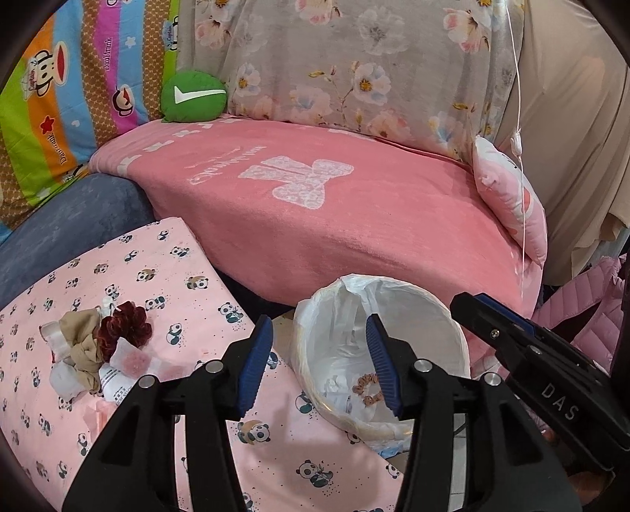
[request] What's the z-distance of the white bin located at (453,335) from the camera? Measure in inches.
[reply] 12.5 in from the camera.
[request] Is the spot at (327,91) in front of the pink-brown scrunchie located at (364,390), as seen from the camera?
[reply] Nope.
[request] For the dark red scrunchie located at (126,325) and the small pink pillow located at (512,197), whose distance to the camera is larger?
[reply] Farther: the small pink pillow
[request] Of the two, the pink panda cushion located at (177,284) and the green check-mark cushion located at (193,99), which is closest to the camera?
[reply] That would be the pink panda cushion.
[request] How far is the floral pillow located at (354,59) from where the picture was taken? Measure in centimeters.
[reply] Estimated at 68.0 cm.
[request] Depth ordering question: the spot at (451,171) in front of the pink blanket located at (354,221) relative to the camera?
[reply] Nope.
